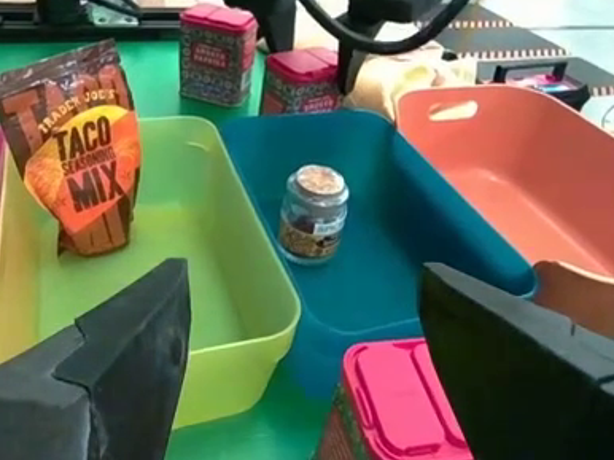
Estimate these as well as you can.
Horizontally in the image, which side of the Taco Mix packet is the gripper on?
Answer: Right
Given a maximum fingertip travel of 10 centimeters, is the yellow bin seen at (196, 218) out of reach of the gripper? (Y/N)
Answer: Y
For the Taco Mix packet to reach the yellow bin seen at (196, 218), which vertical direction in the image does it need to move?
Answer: Down
